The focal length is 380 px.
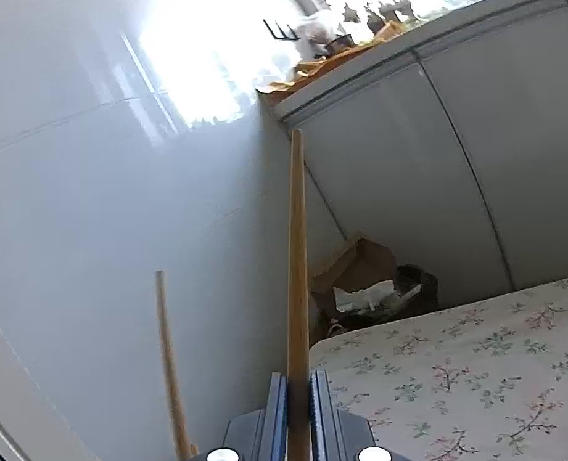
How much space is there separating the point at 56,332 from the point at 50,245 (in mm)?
122

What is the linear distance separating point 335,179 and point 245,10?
65.9 centimetres

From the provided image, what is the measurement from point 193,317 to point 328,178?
1.820 feet

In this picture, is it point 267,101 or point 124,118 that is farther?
point 267,101

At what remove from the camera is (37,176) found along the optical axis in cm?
47.7

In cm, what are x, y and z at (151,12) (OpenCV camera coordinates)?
(-31.5, -53.5, 76.4)

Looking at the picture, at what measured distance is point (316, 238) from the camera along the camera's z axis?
96.8 centimetres

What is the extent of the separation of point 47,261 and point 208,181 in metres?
0.36

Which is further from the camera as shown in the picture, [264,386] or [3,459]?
[264,386]

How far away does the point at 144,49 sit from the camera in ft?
2.34

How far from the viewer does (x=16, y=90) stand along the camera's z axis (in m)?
0.47

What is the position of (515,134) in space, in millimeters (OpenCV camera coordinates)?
(510, -235, 721)

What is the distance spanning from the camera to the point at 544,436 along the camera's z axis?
0.822 feet

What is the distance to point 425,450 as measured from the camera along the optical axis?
0.32 meters

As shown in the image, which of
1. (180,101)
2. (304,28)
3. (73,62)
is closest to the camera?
(73,62)

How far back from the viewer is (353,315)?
714 millimetres

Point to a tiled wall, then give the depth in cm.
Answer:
(59,161), 51.2 cm

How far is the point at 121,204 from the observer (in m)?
0.58
